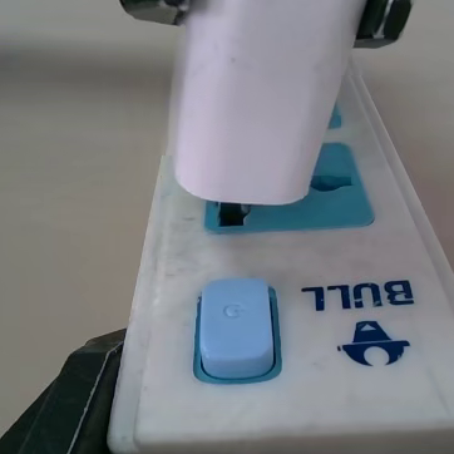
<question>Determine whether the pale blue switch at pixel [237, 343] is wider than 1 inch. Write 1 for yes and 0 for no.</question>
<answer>0</answer>
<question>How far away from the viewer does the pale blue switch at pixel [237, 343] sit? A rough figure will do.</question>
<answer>7 centimetres</answer>
